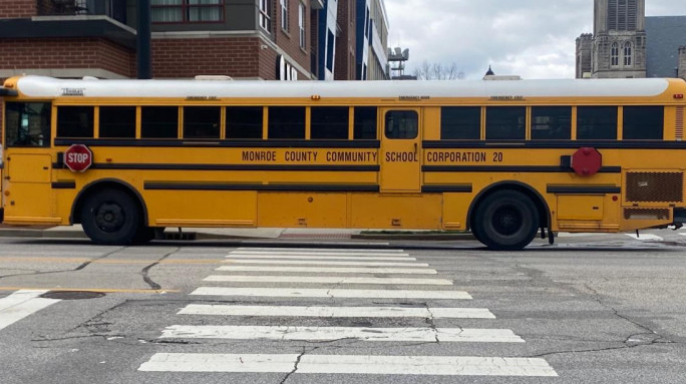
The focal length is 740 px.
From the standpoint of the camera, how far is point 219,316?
23.4 ft

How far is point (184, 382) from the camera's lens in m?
5.04

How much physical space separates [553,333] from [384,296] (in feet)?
7.31

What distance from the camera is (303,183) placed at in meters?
13.3

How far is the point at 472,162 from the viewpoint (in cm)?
1313

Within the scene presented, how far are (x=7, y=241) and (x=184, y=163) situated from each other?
4321 millimetres

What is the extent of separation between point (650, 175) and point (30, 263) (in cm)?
1024

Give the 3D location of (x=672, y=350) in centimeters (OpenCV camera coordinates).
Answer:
(268, 129, 595)

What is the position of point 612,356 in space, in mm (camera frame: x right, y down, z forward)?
(2114, 1291, 5754)

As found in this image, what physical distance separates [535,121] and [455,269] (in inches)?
149

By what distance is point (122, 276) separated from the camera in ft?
31.5

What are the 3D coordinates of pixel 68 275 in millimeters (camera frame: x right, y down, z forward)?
(-3559, 1080, 9607)

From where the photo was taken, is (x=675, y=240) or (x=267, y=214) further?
(x=675, y=240)

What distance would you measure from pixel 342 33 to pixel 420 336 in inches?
1555

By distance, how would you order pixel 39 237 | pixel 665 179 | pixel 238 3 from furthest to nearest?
pixel 238 3 → pixel 39 237 → pixel 665 179

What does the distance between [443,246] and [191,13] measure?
10.9 meters

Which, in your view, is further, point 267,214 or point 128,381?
point 267,214

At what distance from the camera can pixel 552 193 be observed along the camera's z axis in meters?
13.0

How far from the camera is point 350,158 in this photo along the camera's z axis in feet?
43.6

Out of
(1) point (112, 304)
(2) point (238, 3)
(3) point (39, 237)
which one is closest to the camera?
(1) point (112, 304)

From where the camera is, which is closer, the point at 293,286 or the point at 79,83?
the point at 293,286

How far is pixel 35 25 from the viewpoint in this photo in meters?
19.1

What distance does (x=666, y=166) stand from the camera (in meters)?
12.8
